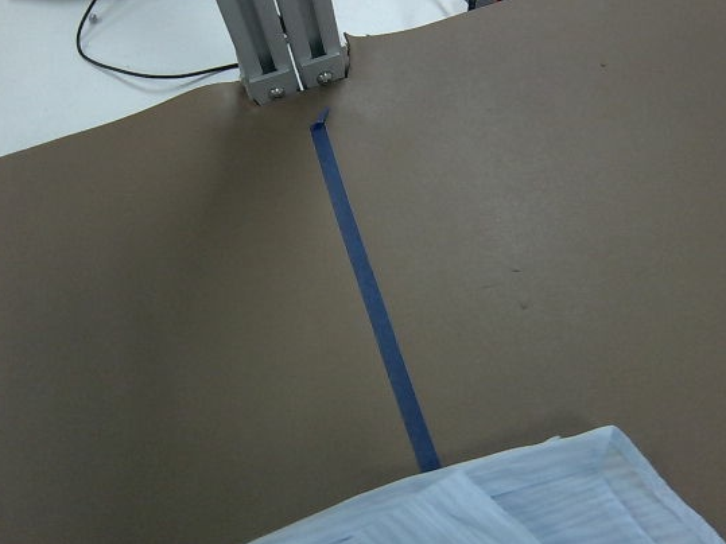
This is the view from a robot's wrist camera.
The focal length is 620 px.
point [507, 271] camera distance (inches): 13.3
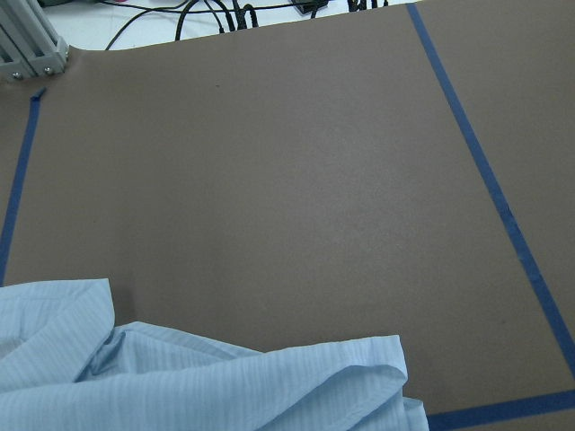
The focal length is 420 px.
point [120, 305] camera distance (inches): 12.1
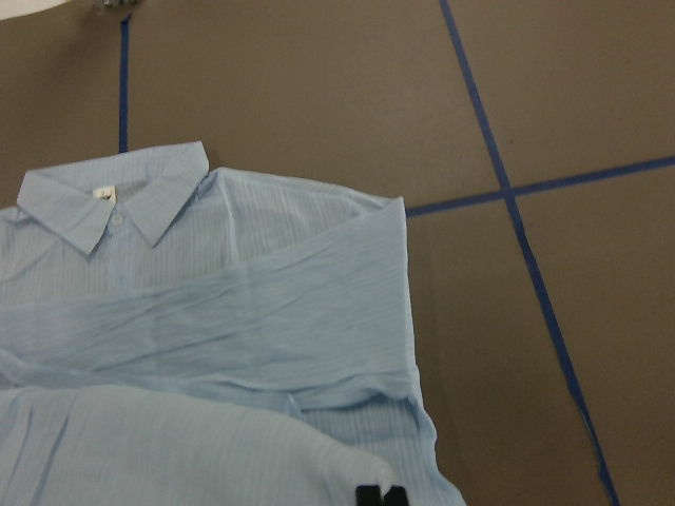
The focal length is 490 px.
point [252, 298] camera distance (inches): 18.3
